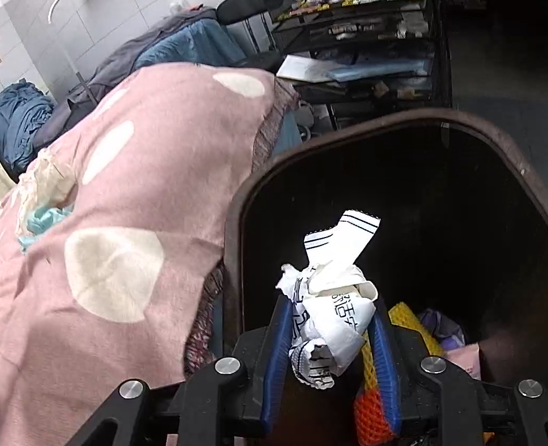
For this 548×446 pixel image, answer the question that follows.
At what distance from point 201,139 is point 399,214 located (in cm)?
19.4

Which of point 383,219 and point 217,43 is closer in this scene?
point 383,219

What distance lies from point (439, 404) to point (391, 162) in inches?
8.91

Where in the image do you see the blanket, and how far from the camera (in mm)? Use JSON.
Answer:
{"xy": [125, 306], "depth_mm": 151}

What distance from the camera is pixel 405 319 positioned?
0.318 m

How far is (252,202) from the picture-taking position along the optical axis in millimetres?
244

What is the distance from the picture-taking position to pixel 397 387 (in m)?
0.069

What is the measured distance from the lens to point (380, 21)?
525 millimetres

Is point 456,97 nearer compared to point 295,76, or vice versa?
point 295,76

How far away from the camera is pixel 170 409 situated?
0.235 feet

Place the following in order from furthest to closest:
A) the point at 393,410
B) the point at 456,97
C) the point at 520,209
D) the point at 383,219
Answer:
the point at 456,97
the point at 383,219
the point at 520,209
the point at 393,410

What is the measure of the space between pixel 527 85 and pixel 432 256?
1.555 metres

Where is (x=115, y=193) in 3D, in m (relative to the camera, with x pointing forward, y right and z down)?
(0.214, -0.115, -0.020)

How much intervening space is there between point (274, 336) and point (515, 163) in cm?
18.7

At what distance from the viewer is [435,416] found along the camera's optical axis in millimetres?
58

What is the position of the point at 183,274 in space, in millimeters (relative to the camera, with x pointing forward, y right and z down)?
(158, -46, 25)

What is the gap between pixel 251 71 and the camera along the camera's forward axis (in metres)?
0.431

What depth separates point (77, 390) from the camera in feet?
0.405

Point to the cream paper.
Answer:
(48, 182)
